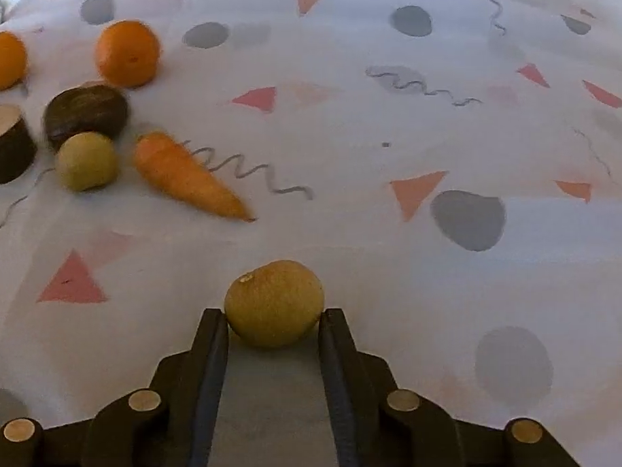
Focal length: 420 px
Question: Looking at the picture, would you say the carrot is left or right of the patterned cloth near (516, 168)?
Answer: left

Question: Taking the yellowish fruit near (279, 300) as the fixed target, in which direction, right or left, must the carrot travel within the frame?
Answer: right

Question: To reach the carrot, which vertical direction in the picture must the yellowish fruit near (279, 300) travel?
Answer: up

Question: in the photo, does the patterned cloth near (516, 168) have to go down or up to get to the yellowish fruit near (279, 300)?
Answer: down

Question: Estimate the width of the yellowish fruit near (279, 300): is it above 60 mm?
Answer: nope

